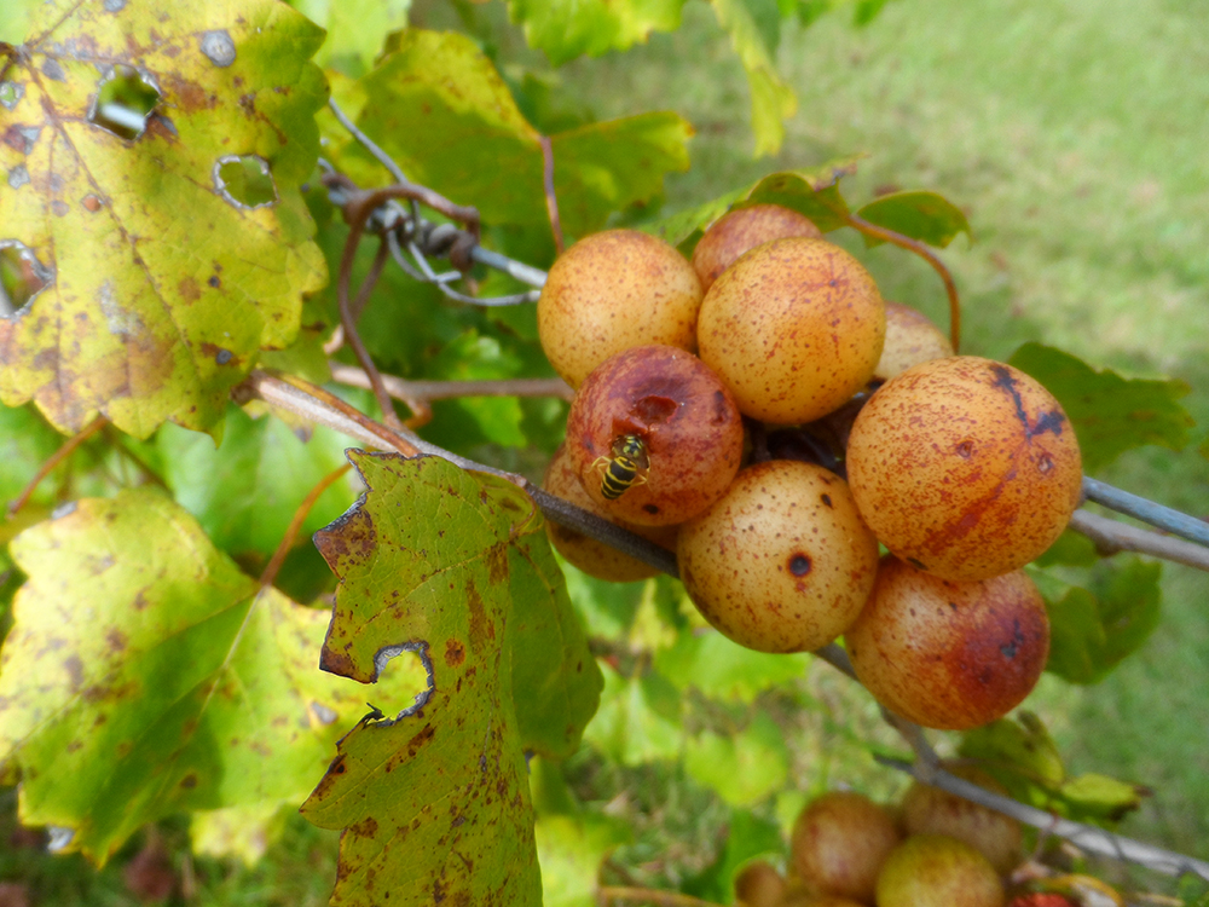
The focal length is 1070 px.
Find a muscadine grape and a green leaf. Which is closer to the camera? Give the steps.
Muscadine grape: pixel (965, 467), depth: about 10.9 cm
Green leaf: pixel (497, 140), depth: about 17.0 cm
Depths: 10.9 < 17.0
Closer to the camera: muscadine grape
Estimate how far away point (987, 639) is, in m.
0.12
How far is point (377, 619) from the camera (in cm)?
10.1
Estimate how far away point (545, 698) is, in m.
0.13
